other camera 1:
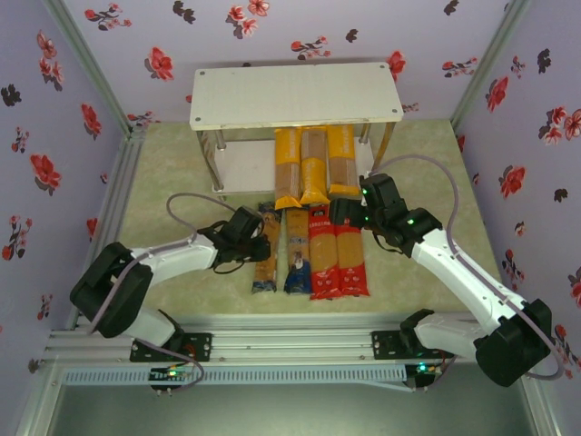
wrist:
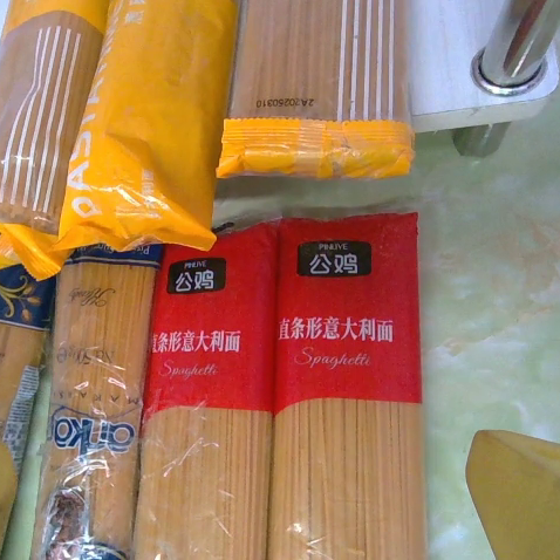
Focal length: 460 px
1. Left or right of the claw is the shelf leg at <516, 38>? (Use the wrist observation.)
Right.
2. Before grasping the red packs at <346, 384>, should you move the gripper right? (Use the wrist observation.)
Yes.
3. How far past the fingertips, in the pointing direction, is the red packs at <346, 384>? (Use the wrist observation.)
11.8 cm.
